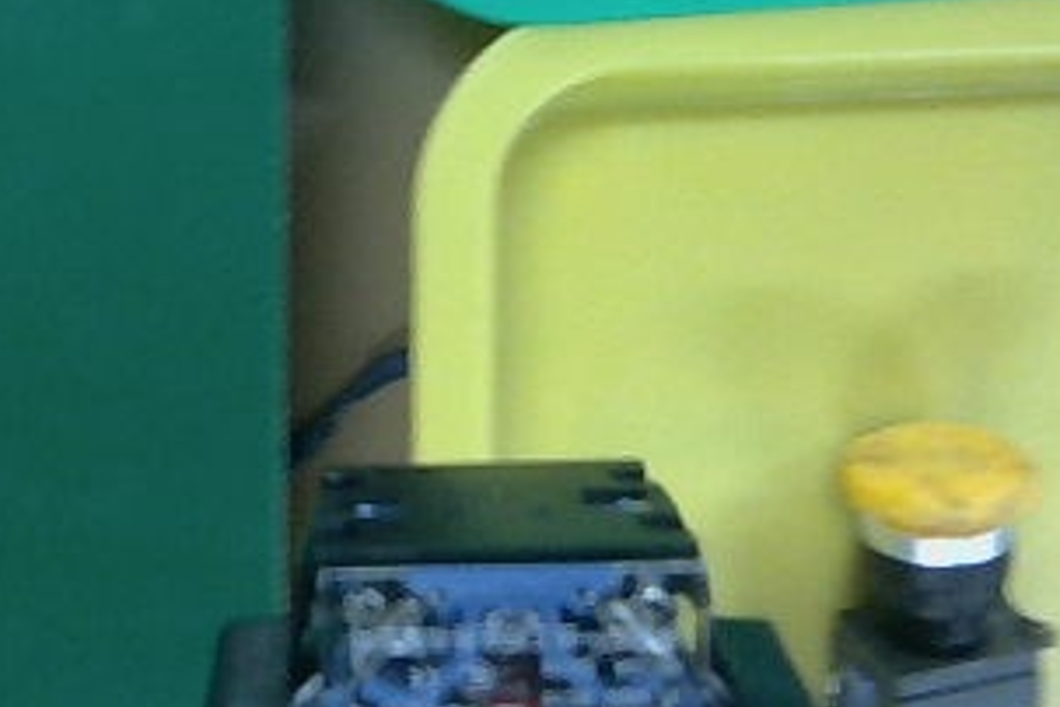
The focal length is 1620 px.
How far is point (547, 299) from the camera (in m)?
0.323
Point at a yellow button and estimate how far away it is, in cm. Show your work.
Position in the image: (925, 474)
Edge pixels: (841, 479), (1033, 479)
Apparent size = 1033 - 841 = 192 px
Actual size ≈ 3.9 cm
Depth = focal length · actual size / apparent size = 1620 · 3.9 / 192 = 32.9 cm
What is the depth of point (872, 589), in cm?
33.7
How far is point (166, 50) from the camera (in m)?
0.238
